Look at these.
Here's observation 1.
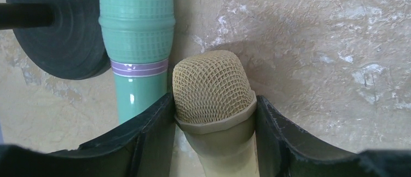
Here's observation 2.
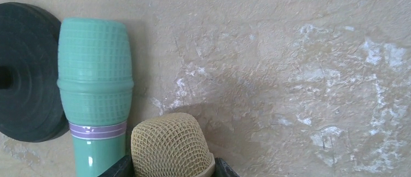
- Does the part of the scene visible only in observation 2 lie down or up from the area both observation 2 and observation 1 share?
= up
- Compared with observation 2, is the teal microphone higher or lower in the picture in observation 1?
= higher
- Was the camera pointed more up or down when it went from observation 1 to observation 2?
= up
